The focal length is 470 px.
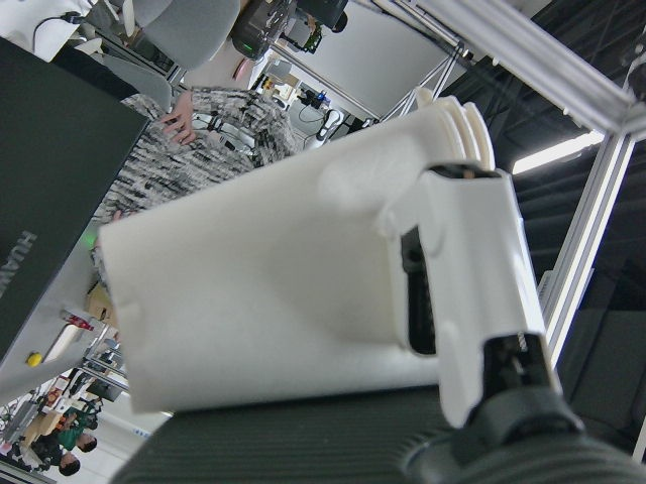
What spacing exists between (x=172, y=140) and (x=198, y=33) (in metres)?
0.99

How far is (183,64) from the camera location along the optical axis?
1964 millimetres

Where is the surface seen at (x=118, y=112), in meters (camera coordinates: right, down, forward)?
(-0.272, -0.176, 0.618)

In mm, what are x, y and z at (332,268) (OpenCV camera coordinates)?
(4, 12, 251)

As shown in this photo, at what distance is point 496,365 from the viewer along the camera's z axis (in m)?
0.11

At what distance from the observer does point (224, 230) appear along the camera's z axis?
256 millimetres

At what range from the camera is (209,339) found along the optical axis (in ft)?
0.60

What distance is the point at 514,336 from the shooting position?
11.2cm

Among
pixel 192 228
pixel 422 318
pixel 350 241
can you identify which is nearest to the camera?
pixel 422 318

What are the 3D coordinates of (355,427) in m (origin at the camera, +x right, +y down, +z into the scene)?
(0.010, 0.059, 0.151)

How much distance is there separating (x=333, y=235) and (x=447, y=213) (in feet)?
0.42

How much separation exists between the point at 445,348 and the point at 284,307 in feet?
0.24

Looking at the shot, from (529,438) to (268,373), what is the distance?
0.17m

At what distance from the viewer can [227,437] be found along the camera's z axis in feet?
0.57

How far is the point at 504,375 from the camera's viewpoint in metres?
0.11

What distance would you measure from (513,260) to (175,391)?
135 mm

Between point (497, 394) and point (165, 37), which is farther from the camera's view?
point (165, 37)

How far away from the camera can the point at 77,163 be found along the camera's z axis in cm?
60.4

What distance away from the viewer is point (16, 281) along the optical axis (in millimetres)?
587

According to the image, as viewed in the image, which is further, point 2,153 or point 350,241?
point 2,153

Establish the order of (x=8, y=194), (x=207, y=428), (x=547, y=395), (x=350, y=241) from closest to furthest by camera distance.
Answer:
(x=547, y=395), (x=207, y=428), (x=350, y=241), (x=8, y=194)

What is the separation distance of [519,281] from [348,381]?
0.08m

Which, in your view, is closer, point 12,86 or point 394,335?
point 394,335
